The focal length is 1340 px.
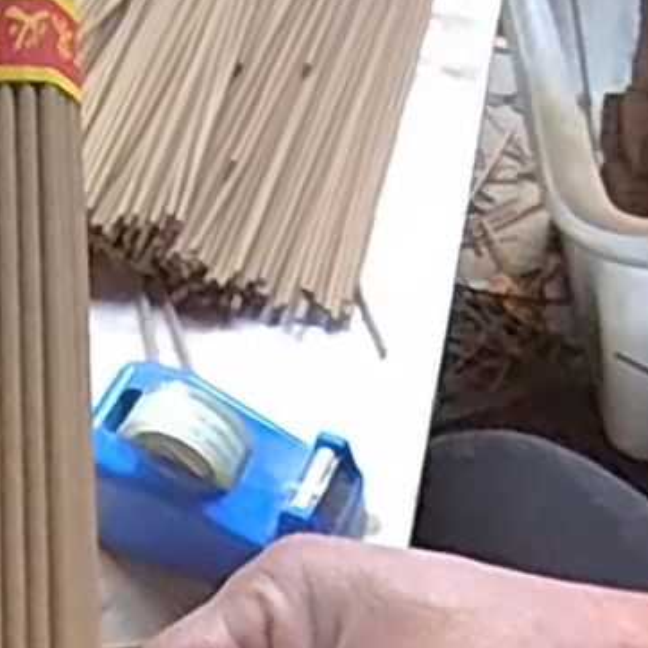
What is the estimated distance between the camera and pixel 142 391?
1.603ft

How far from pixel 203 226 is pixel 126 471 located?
150mm

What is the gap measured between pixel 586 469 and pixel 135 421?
0.672 ft

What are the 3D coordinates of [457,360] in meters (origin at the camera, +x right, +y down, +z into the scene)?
(0.105, 0.029, 1.086)

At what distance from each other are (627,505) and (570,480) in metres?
0.02

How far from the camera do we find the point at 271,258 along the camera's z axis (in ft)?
1.91

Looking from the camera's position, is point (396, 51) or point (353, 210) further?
point (396, 51)

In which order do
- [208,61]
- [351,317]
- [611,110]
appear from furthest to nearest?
[611,110] → [208,61] → [351,317]

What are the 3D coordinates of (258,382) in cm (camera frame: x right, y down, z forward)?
(-2.7, 2.4, 56.2)

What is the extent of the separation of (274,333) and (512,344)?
1.787 feet

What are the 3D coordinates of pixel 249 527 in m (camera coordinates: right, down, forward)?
(-0.026, 0.070, 0.468)

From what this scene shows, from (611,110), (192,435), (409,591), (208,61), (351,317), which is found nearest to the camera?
(409,591)

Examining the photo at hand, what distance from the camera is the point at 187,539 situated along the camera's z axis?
0.48 metres

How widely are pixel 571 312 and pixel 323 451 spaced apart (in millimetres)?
643

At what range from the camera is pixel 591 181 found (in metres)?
0.80

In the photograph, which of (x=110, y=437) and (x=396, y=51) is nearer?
(x=110, y=437)

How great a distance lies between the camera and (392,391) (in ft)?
1.78

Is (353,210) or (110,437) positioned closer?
(110,437)

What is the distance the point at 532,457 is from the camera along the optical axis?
0.57 m

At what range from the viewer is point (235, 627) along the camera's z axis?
0.23 m

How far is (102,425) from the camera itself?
0.47 m

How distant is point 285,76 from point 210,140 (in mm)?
62

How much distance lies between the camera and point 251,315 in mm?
571
